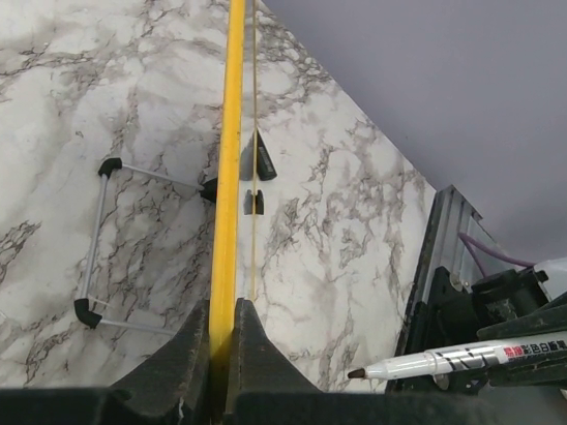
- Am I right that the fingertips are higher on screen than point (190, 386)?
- yes
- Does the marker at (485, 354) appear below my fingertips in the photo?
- yes
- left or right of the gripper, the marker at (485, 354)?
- right
